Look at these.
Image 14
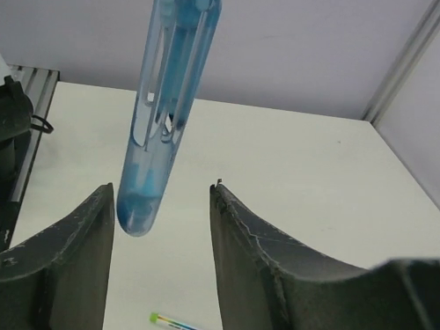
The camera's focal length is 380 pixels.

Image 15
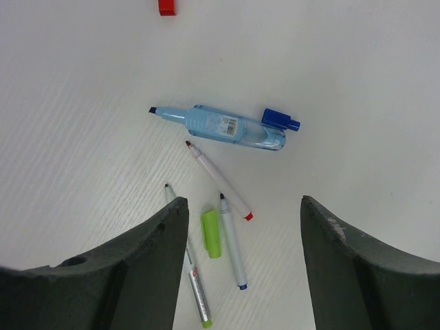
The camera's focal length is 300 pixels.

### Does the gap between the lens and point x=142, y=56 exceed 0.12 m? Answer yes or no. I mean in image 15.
yes

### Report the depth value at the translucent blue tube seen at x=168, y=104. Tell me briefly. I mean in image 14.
Close to 0.098 m.

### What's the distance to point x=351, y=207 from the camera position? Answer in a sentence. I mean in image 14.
That's 0.672 m.

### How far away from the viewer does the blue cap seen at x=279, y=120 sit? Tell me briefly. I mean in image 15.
Depth: 0.257 m.

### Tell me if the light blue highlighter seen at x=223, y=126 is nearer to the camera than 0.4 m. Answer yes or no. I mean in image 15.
yes

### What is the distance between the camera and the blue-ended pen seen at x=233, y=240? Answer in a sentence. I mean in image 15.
It's 0.263 m away.

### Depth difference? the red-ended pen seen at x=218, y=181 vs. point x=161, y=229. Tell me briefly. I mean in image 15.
Roughly 0.157 m farther from the camera.

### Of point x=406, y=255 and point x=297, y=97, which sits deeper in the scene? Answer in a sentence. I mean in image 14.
Point x=297, y=97 is the more distant one.

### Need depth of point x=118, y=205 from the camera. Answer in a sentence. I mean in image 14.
The camera is 0.123 m from point x=118, y=205.

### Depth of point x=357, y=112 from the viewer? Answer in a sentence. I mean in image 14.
I'd say 0.947 m.

